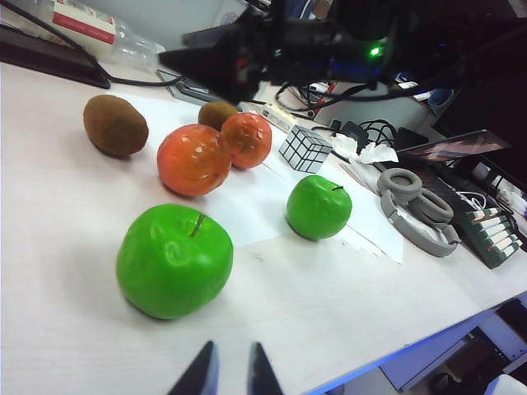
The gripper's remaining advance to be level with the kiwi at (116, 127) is 0.299 m.
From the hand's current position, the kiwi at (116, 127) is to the left.
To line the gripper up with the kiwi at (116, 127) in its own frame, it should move 0.149 m to the left and 0.042 m down.
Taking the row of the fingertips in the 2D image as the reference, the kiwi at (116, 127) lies above it.
